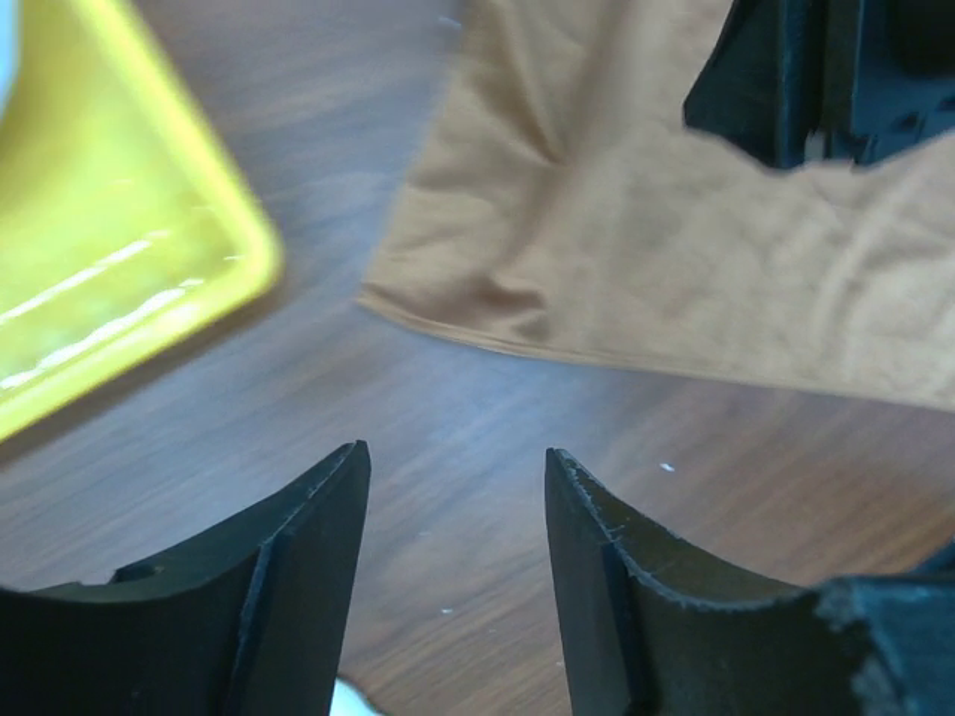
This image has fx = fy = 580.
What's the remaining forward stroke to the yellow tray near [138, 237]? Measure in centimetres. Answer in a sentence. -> In the gripper's forward direction, the gap from the tips to the yellow tray measures 14.1 cm.
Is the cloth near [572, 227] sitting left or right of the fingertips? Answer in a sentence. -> With the gripper as reference, the cloth near [572, 227] sits to the right.
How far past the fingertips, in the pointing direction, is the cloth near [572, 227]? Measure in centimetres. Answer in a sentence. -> Depth-wise, along the approach, the cloth near [572, 227] lies in front of the fingers by 18.5 cm.
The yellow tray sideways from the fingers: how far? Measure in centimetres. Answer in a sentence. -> The sideways correction needed to align the end effector with the yellow tray is 15.2 cm left.
